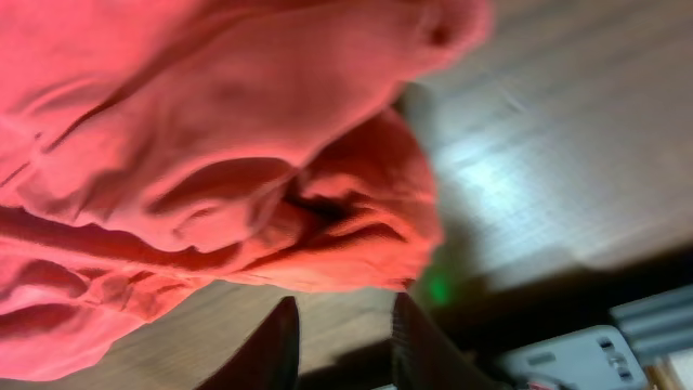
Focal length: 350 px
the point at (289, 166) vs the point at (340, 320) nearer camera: point at (289, 166)
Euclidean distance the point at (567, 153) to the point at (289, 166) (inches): 5.1
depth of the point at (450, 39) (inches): 5.3
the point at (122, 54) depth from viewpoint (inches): 6.2
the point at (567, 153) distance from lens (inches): 6.5
